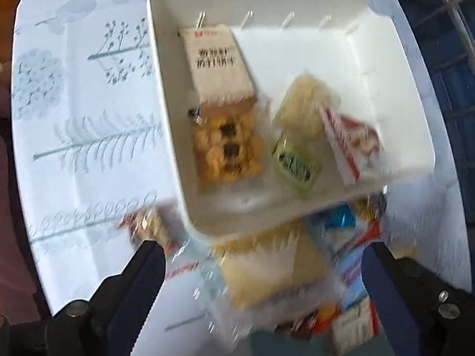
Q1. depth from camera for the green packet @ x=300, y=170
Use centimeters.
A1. Roughly 36.6 centimeters.

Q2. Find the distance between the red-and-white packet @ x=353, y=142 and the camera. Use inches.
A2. Maybe 13.8 inches.

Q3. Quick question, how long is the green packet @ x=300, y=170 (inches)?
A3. I'd guess 2.6 inches.

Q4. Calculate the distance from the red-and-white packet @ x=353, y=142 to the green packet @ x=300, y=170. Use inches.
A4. Straight line: 2.8 inches.

